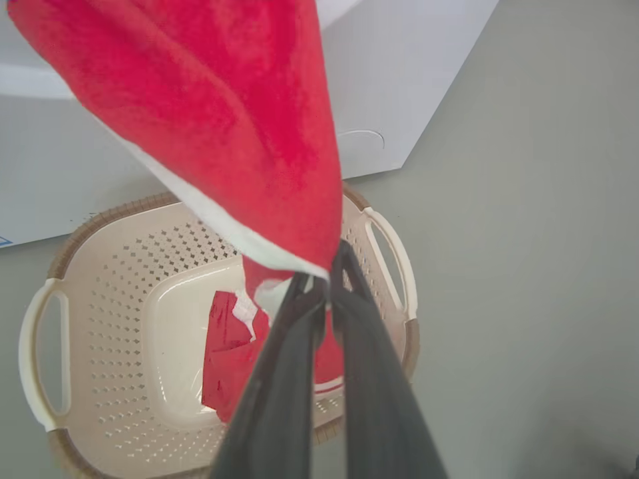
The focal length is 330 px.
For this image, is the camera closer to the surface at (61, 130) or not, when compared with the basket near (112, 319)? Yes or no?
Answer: Yes
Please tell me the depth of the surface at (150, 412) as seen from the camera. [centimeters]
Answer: 36.8 cm
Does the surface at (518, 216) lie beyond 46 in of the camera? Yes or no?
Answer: No
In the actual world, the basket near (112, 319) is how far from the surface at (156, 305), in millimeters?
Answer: 70 mm
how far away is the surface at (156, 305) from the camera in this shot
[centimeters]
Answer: 42.7 cm
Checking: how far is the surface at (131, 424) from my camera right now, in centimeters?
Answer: 32.7 cm
